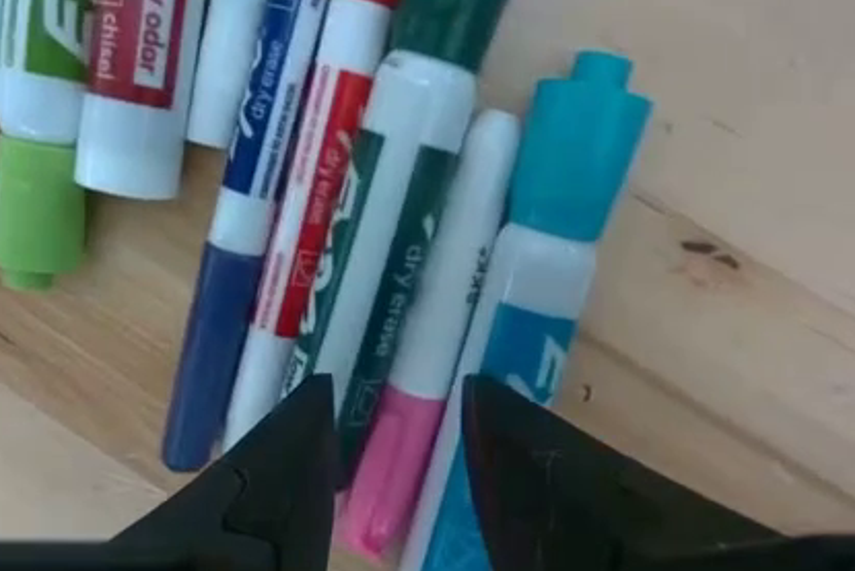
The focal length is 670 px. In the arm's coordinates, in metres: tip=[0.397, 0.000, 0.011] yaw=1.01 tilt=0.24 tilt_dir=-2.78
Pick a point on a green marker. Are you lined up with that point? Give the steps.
Green marker: at (31, 229)
Spot straight below the gripper: (405, 373)
Gap right in the image ≈ -0.070 m
Gap up in the image ≈ 0.025 m
Image right, in the arm's axes = (cos(yaw), sin(yaw)) = (cos(1.01), sin(1.01)) = (0.532, 0.847)
Image up, in the arm's axes = (-sin(yaw), cos(yaw)) = (-0.847, 0.532)
Move = gap right · image right + gap up · image up = -0.070 · (0.532, 0.847) + 0.025 · (-0.847, 0.532) = (-0.058, -0.046) m
Target = tip + move = (0.397, 0.000) + (-0.058, -0.046) = (0.339, -0.046) m
Length of the move = √((-0.058)² + (-0.046)²) = 0.074 m
Lined up (within 0.02 m)? 0.074 ≥ 0.02, so no
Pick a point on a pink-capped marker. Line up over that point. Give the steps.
Pink-capped marker: at (375, 516)
Spot straight below the gripper: (405, 373)
Gap right in the image ≈ -0.005 m
Gap up in the image ≈ -0.028 m
Image right, in the arm's axes = (cos(yaw), sin(yaw)) = (cos(1.01), sin(1.01)) = (0.532, 0.847)
Image up, in the arm's axes = (-sin(yaw), cos(yaw)) = (-0.847, 0.532)
Move = gap right · image right + gap up · image up = -0.005 · (0.532, 0.847) + (-0.028) · (-0.847, 0.532) = (0.021, -0.019) m
Target = tip + move = (0.397, 0.000) + (0.021, -0.019) = (0.418, -0.019) m
Length of the move = √(0.021² + (-0.019)²) = 0.028 m
Lined up already (within 0.02 m)? 0.028 ≥ 0.02, so no
